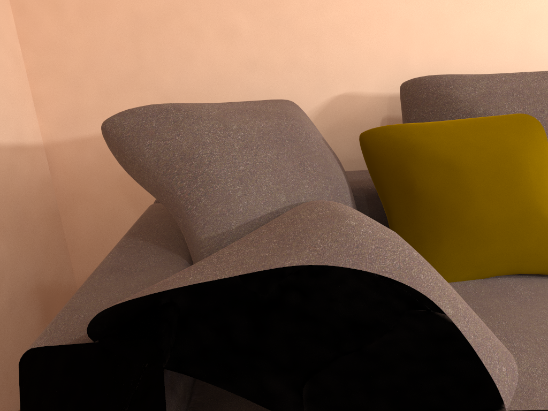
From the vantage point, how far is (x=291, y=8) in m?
1.83

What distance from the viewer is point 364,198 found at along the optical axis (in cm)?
160

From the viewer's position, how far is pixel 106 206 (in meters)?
2.15

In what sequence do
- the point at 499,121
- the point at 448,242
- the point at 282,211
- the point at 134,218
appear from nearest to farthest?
the point at 282,211, the point at 448,242, the point at 499,121, the point at 134,218

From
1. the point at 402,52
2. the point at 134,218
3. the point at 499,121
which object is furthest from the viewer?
the point at 134,218

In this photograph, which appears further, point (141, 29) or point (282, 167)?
point (141, 29)

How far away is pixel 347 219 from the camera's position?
100 cm

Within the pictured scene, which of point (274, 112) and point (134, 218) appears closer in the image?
point (274, 112)

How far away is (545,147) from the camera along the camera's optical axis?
4.66ft

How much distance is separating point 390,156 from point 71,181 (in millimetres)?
1440

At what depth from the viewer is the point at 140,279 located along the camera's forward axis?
1089mm

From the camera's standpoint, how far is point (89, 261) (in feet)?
7.37

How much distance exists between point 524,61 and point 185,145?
145cm

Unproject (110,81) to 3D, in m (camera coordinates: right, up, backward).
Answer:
(-0.67, 0.51, -1.96)

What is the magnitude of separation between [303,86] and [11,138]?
116 centimetres

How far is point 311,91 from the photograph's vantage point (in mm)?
1939

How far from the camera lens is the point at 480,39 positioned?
1846 mm

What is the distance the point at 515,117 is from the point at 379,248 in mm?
841

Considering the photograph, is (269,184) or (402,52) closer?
(269,184)

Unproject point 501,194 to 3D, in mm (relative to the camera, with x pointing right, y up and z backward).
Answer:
(625, 30, -1303)

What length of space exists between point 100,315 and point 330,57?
4.59ft

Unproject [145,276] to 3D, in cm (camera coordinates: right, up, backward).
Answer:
(-30, -17, -110)

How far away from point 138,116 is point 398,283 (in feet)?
2.60
